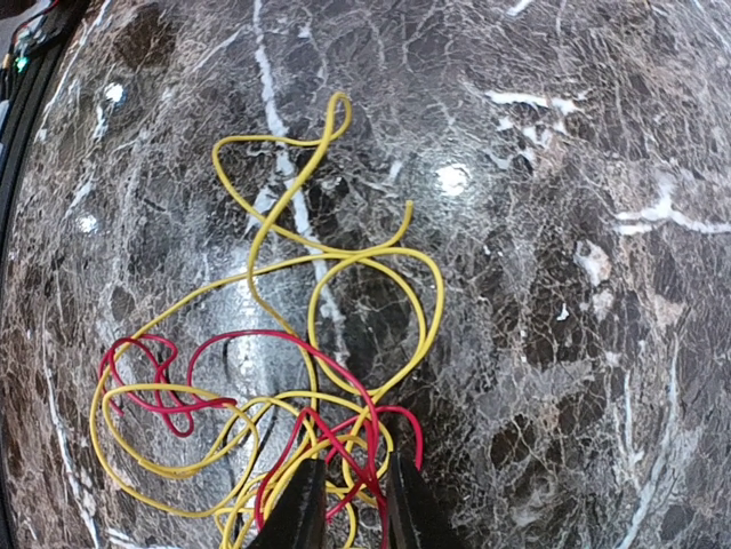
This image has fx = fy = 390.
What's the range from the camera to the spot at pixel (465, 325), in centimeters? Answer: The spot at pixel (465, 325) appears at a camera distance of 13.0 centimeters.
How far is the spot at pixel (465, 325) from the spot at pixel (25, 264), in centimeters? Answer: Between the spot at pixel (465, 325) and the spot at pixel (25, 264), the distance is 25.3 centimeters.
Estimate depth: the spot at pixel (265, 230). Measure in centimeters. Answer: The spot at pixel (265, 230) has a depth from the camera of 14.9 centimeters.
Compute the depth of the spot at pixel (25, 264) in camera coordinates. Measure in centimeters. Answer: The spot at pixel (25, 264) appears at a camera distance of 18.6 centimeters.
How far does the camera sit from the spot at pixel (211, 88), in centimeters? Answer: The z-distance from the camera to the spot at pixel (211, 88) is 17.5 centimeters.
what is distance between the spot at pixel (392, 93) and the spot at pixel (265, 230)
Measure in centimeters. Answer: The 3D distance between the spot at pixel (392, 93) and the spot at pixel (265, 230) comes to 7.8 centimeters.
